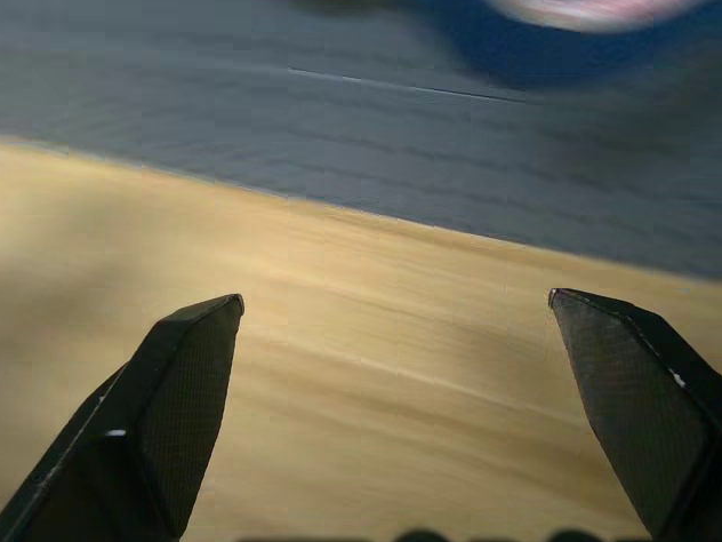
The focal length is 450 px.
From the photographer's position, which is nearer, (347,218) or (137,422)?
(137,422)

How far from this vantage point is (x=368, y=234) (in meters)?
0.279

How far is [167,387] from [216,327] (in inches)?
0.85

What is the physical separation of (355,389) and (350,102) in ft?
0.464

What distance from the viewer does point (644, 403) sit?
7.1 centimetres

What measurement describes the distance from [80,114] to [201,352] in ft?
0.898

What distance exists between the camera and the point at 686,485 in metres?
0.062

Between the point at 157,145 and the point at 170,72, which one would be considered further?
the point at 157,145

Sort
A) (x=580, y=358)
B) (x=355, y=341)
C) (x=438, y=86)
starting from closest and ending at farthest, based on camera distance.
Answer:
1. (x=580, y=358)
2. (x=438, y=86)
3. (x=355, y=341)

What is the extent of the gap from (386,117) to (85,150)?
0.720 feet

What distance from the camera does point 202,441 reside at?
78 mm

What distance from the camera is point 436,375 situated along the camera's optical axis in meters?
0.222

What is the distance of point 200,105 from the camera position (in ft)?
0.819

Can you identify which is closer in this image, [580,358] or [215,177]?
[580,358]

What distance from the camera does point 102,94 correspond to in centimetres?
26.1

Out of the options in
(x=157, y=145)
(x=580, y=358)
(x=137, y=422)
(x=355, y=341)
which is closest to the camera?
(x=137, y=422)

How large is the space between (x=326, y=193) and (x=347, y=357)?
10.6 centimetres

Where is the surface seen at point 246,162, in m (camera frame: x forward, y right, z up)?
(0.277, -0.071, 0.066)

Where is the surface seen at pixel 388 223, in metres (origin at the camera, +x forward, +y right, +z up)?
(0.284, 0.017, 0.029)

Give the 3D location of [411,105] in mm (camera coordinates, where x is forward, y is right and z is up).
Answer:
(217, 24, 79)

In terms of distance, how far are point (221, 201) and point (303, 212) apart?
5.7 centimetres

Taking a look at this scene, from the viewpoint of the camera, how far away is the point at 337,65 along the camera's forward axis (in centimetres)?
20.9

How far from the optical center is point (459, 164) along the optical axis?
238mm
